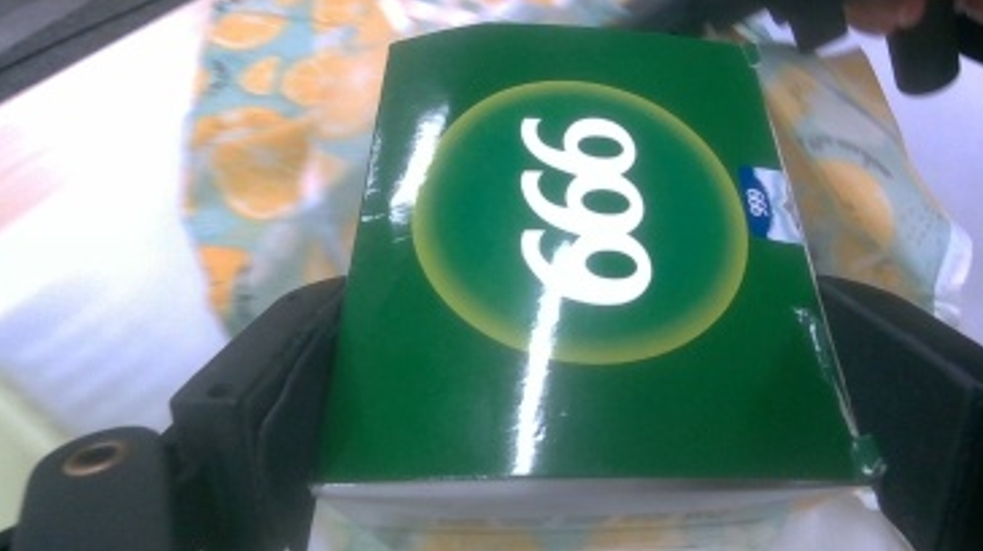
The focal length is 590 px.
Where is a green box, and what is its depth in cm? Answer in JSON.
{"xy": [584, 344], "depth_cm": 7.3}
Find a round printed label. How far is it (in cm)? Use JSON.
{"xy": [581, 222], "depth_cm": 8.2}
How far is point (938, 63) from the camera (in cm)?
25.1
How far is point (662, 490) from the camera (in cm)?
6.9
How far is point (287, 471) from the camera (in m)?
0.067
